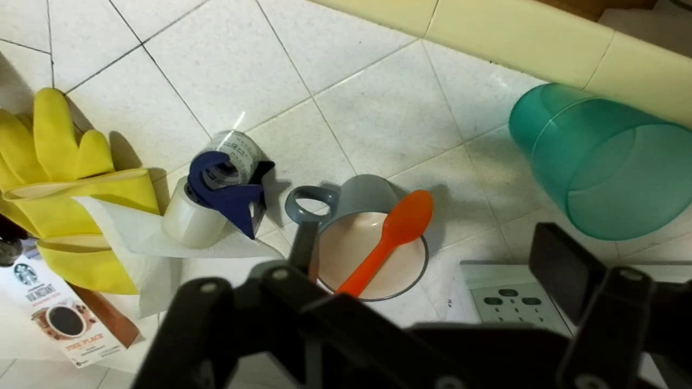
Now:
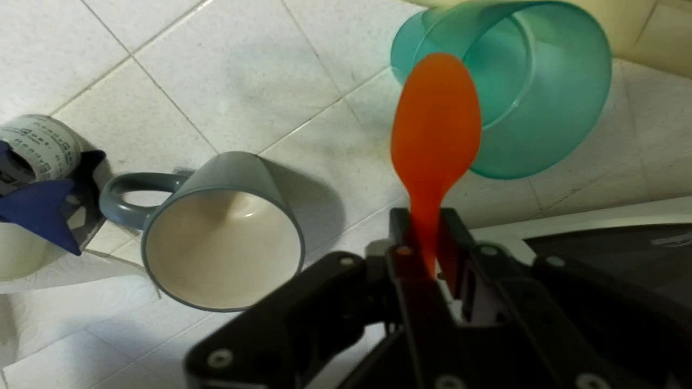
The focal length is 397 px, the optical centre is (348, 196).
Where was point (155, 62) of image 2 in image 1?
[327, 103]
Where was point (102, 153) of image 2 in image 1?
[273, 164]
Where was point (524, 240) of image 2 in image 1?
hidden
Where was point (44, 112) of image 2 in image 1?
[240, 129]
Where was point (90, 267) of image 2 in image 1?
[245, 246]
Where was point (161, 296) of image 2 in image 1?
hidden
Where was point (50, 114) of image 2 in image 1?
[244, 132]
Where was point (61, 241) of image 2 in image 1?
[243, 228]
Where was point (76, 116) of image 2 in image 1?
[262, 135]
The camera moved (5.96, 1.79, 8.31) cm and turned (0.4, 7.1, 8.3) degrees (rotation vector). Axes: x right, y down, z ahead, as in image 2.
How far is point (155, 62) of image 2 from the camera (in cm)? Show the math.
Same point in image 1: (327, 103)
Lens distortion: small
With the camera's turn undone = (327, 103) rotated by (-0.4, -7.1, -8.3) degrees = (264, 112)
Parallax in x = 264 - 155 = 109 px
Pixels from centre = 264 - 348 = -84 px
Depth = (focal length * move right - pixels from centre * move ahead) / parallax = (397 * 5.96 - (-84) * 8.31) / 109 = (2366.12 - (-698.04)) / 109 = 3064.16 / 109 = 28.1 cm
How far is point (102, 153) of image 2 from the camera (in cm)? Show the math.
Same point in image 1: (273, 164)
Lens distortion: small
With the camera's turn undone = (273, 164) rotated by (-0.4, -7.1, -8.3) degrees = (217, 181)
Parallax in x = 217 - 102 = 115 px
Pixels from centre = 217 - 348 = -131 px
Depth = (focal length * move right - pixels from centre * move ahead) / parallax = (397 * 5.96 - (-131) * 8.31) / 115 = (2366.12 - (-1088.61)) / 115 = 3454.73 / 115 = 30.0 cm
